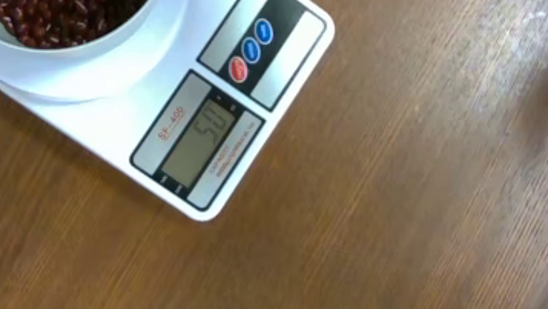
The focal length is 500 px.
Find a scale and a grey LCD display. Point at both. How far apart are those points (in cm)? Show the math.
Scale: at (206, 74), depth ≈ 30.2 cm
Grey LCD display: at (203, 137), depth ≈ 30.0 cm
Difference across the image ≈ 3.8 cm
Depth difference = 30.2 - 30.0 = 0.2 cm
Straight-line distance = √(difference across the image² + depth difference²) = √(3.8² + 0.2²) = 3.8 cm
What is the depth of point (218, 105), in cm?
30.2
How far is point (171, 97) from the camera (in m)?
0.299
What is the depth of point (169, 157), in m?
0.298
